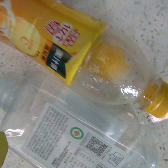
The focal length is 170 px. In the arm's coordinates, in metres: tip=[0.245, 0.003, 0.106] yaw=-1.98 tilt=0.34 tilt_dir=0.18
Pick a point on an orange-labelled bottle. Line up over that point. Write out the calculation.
Orange-labelled bottle: at (52, 42)
Spot straight below the gripper: (100, 105)
Gap right in the picture ~ -0.033 m
Gap up in the picture ~ 0.054 m
Picture right, in the arm's axes = (cos(yaw), sin(yaw)) = (cos(-1.98), sin(-1.98)) = (-0.398, -0.917)
Picture up, in the arm's axes = (-sin(yaw), cos(yaw)) = (0.917, -0.398)
Move = gap right * picture right + gap up * picture up = -0.033 * (-0.398, -0.917) + 0.054 * (0.917, -0.398) = (0.063, 0.009) m
Target = tip + move = (0.245, 0.003) + (0.063, 0.009) = (0.308, 0.012) m
Distance to move = sqrt(0.063**2 + 0.009**2) = 0.064 m
Lined up before moving (within 0.02 m)? 0.064 >= 0.02, so no
